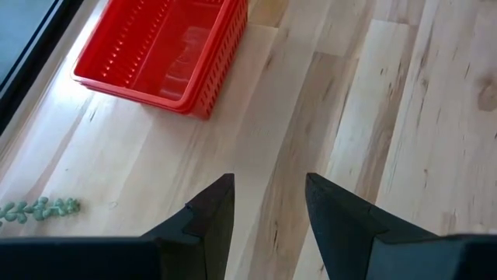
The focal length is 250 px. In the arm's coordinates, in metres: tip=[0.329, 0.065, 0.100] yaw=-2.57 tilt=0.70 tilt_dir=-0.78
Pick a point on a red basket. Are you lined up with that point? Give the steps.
Red basket: pixel (154, 61)
Where the gripper would land if lowered straight down: (287, 207)
Gap right in the picture: about -0.132 m
Gap up in the picture: about 0.153 m
Picture right, in the arm's axes = (cos(yaw), sin(yaw)) = (cos(-2.57), sin(-2.57)) = (-0.841, -0.541)
Picture up, in the arm's axes = (-sin(yaw), cos(yaw)) = (0.541, -0.841)
Move = gap right * picture right + gap up * picture up = -0.132 * (-0.841, -0.541) + 0.153 * (0.541, -0.841) = (0.194, -0.057) m
New position = tip + move = (0.329, 0.065) + (0.194, -0.057) = (0.523, 0.008) m
Distance to move = sqrt(0.194^2 + (-0.057)^2) = 0.202 m
Lined up (within 0.02 m)? 0.202 >= 0.02, so no
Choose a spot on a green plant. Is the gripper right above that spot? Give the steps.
Green plant: pixel (14, 212)
Where the gripper would land if lowered straight down: (287, 207)
Gap right in the picture: about -0.271 m
Gap up in the picture: about -0.002 m
Picture right, in the arm's axes = (cos(yaw), sin(yaw)) = (cos(-2.57), sin(-2.57)) = (-0.841, -0.541)
Picture up, in the arm's axes = (-sin(yaw), cos(yaw)) = (0.541, -0.841)
Move = gap right * picture right + gap up * picture up = -0.271 * (-0.841, -0.541) + (-0.002) * (0.541, -0.841) = (0.227, 0.148) m
New position = tip + move = (0.329, 0.065) + (0.227, 0.148) = (0.556, 0.213) m
Distance to move = sqrt(0.227^2 + 0.148^2) = 0.271 m
Lined up (within 0.02 m)? 0.271 >= 0.02, so no
